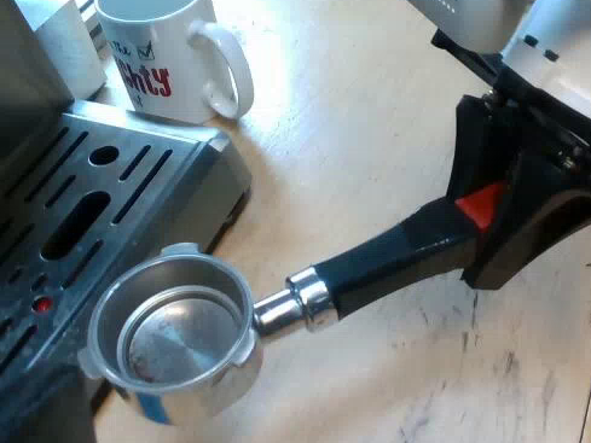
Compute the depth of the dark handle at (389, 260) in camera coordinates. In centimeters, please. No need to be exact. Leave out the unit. 30
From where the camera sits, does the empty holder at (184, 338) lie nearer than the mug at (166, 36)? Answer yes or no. yes
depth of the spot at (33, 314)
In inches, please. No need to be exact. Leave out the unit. 16
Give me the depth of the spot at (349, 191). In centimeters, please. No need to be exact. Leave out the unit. 51
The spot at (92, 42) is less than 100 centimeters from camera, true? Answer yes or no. yes
